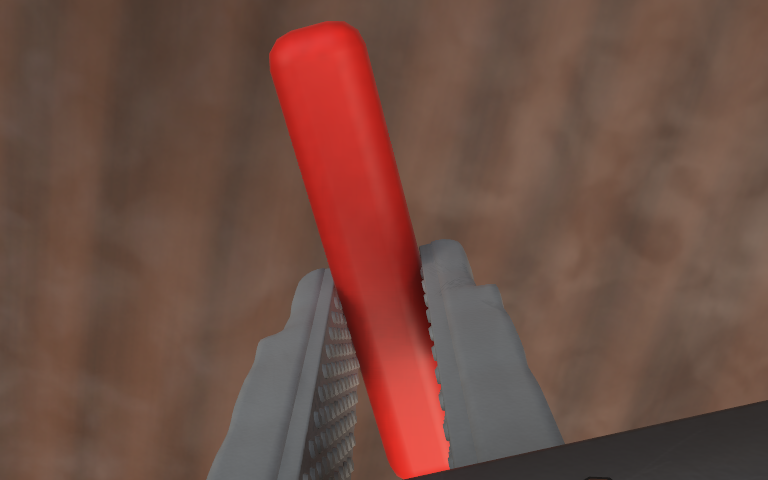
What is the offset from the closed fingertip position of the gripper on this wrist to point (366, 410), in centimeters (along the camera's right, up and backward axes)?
(-1.0, -6.7, -14.2)

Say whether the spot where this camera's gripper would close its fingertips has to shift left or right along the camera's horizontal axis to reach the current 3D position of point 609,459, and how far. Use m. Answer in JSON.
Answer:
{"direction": "right", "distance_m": 0.021}

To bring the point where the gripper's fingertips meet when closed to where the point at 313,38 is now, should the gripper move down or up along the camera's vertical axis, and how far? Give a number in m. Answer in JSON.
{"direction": "up", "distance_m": 0.058}

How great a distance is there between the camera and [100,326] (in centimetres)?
31.3

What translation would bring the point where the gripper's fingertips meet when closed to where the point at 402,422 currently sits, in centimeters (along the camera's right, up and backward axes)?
(0.3, -3.1, 1.2)

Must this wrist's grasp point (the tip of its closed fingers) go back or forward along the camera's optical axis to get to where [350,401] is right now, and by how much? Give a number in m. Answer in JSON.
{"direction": "back", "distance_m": 0.036}

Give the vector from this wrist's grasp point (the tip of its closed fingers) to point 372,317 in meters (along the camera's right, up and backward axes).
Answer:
(-0.004, -0.004, 0.021)

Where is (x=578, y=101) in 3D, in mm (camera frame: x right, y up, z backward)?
(81, 57, -283)

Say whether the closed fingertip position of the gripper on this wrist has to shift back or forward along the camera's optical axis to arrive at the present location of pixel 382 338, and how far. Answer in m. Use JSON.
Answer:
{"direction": "back", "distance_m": 0.019}

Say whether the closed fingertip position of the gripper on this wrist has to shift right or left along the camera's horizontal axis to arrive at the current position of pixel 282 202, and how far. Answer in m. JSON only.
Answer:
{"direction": "left", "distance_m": 0.045}

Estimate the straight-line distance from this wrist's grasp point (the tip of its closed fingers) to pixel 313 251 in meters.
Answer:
0.122

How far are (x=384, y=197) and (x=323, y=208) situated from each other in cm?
1.4

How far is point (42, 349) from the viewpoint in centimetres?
31.7

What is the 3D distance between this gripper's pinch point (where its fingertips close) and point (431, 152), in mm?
118

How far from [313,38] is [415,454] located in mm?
106

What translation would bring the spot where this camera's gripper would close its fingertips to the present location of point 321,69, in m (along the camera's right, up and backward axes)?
(-0.015, 0.052, 0.039)

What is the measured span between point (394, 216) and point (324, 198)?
0.055ft

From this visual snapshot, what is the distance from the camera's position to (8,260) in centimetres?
30.3

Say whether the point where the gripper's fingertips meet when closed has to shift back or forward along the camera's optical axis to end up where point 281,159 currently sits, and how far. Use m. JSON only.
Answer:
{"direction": "forward", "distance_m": 0.105}

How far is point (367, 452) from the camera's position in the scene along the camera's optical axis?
33.4 cm
